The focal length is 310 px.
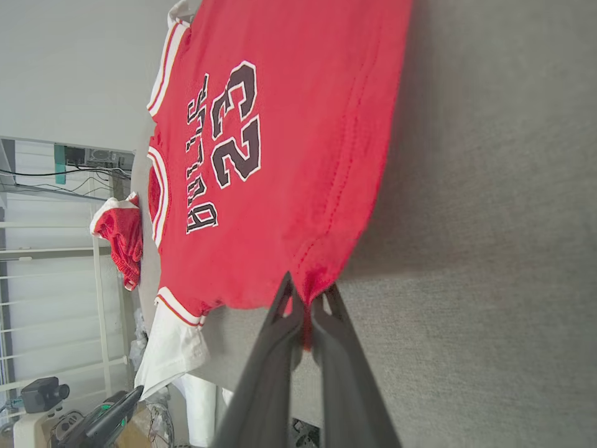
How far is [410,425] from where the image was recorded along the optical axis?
0.17 meters

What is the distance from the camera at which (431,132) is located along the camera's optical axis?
0.483ft

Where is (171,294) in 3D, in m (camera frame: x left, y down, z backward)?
(0.133, 0.074, -0.325)

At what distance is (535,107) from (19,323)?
2.81 metres

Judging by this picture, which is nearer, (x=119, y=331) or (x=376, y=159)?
(x=376, y=159)

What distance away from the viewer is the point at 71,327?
2158mm

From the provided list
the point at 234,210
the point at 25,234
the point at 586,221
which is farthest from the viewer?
the point at 25,234

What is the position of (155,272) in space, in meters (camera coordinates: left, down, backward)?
(0.230, 0.079, -0.497)

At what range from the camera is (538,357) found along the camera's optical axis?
120 millimetres

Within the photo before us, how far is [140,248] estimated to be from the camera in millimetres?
581

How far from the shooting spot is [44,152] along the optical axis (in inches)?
50.17

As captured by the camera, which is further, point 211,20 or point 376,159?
point 211,20

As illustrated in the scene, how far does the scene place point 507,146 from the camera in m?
0.12

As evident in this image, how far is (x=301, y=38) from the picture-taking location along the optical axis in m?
0.18

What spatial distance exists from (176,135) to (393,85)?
29.4cm

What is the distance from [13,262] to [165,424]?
1.47m

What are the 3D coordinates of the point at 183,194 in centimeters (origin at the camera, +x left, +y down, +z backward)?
(12.5, -3.2, -33.5)

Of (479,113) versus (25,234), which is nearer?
(479,113)

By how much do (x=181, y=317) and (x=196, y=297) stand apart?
0.138 feet

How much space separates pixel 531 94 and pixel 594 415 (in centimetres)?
12.3

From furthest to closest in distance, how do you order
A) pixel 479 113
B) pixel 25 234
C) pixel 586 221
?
pixel 25 234, pixel 479 113, pixel 586 221

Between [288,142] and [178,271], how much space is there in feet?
0.68

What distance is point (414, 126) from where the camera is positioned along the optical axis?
154 mm
